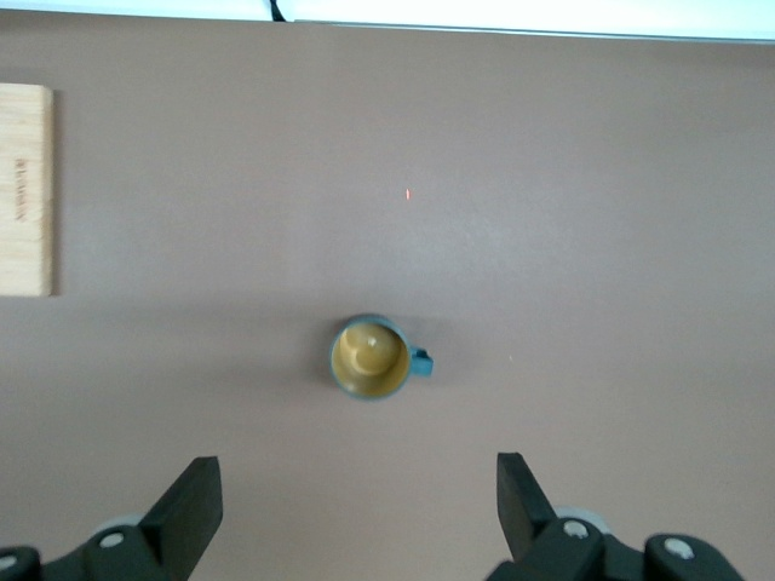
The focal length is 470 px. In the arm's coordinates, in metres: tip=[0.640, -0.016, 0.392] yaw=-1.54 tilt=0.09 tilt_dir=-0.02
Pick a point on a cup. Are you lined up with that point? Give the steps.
Cup: pixel (372, 357)
Going straight down, the gripper lands at: (376, 334)
Offset right in the image: about -0.006 m
Offset up in the image: about -0.028 m
Image right, in the arm's axes = (cos(yaw), sin(yaw)) = (cos(-1.54), sin(-1.54)) = (0.031, -1.000)
Image up, in the arm's axes = (-sin(yaw), cos(yaw)) = (1.000, 0.031)
Move = offset right * image right + offset up * image up = -0.006 * (0.031, -1.000) + (-0.028) * (1.000, 0.031) = (-0.028, 0.005) m
Goal = tip + move = (0.640, -0.016) + (-0.028, 0.005) = (0.612, -0.011) m
Length of the move = sqrt((-0.028)^2 + 0.005^2) = 0.028 m
Lined up (within 0.02 m)? 0.028 >= 0.02, so no
